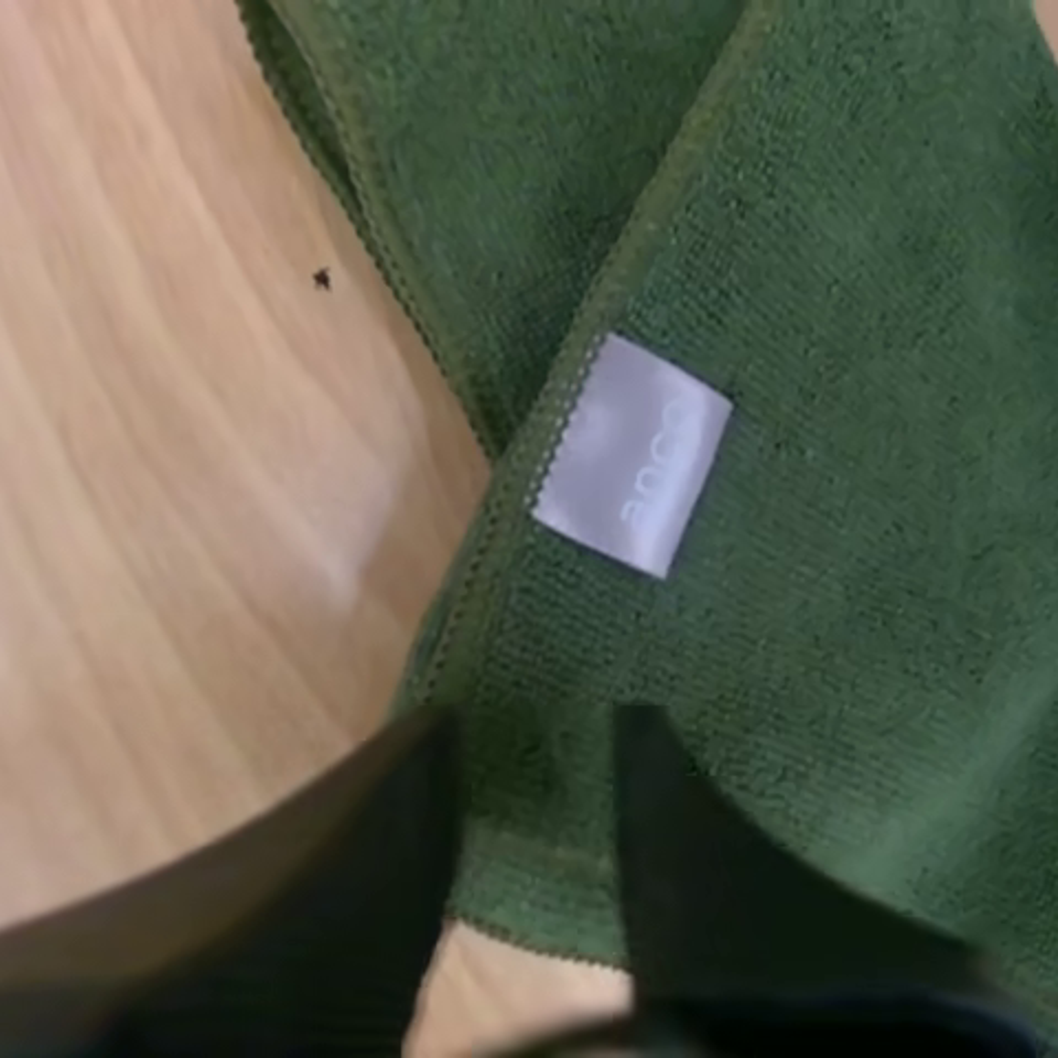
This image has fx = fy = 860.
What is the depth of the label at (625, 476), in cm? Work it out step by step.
True size ≈ 3.2 cm
Opposite edges: (594, 550), (673, 366)
Apparent size = √((673 - 594)² + (550 - 366)²) = 200 px
Depth = focal length · true size / apparent size = 860 · 3.2 / 200 = 13.8 cm
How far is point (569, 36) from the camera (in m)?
0.149
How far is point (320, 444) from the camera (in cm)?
14.5
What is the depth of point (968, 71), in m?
0.163
